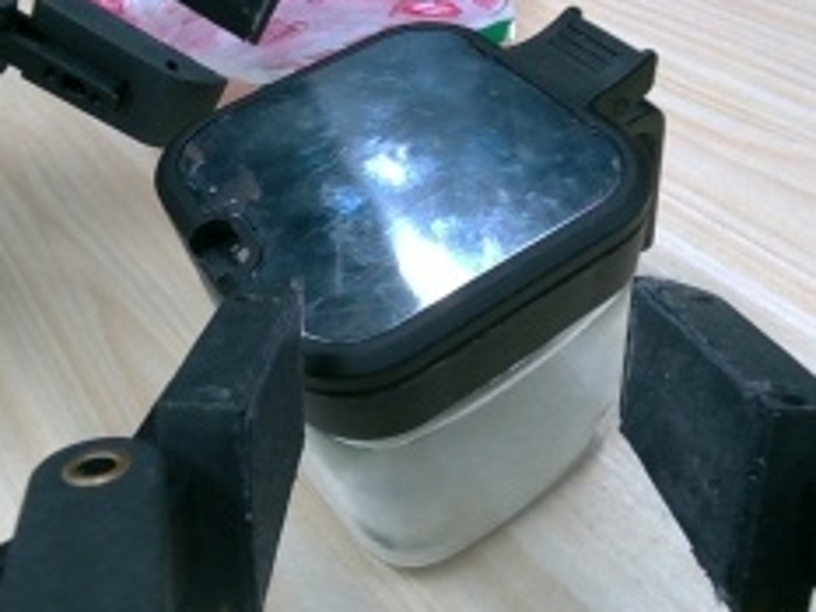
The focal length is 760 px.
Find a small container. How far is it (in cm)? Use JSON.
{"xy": [425, 180], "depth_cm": 13.0}
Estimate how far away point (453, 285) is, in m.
0.12
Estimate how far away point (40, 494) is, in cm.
6.2
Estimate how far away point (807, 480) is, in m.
0.07
